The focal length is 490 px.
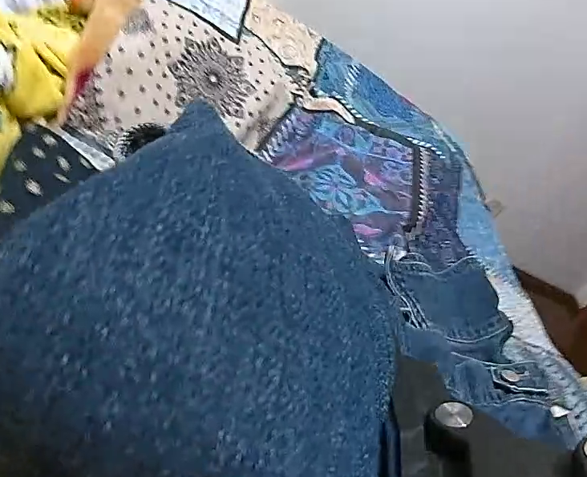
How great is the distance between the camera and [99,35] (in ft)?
1.436

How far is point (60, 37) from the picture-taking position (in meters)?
0.420

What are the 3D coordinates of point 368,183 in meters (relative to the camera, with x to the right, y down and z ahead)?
(0.089, -0.064, 0.579)

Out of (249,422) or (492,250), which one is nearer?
(249,422)

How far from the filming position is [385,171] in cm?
59.9

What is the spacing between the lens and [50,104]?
0.405m

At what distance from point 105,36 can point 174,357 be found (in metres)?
0.474

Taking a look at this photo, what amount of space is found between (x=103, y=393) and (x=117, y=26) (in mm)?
490

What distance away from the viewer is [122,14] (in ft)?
1.506

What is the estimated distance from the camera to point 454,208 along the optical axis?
0.694 metres

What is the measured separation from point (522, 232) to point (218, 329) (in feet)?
7.156

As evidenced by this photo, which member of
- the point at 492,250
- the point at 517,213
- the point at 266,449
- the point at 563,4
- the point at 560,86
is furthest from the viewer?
the point at 517,213

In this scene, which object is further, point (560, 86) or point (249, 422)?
point (560, 86)

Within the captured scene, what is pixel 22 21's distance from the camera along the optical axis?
15.86 inches

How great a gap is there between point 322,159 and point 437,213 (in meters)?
0.167

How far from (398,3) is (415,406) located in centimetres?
150.7

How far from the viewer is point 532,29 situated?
1407 millimetres

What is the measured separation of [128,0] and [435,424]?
1.753ft

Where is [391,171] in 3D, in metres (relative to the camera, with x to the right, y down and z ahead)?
(0.122, -0.082, 0.602)

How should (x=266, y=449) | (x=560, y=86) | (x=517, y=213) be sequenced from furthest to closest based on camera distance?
(x=517, y=213)
(x=560, y=86)
(x=266, y=449)

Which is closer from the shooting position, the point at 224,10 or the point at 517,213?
the point at 224,10

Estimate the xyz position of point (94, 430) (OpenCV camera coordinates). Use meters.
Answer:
(-0.022, 0.021, 0.048)

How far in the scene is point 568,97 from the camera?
1576mm
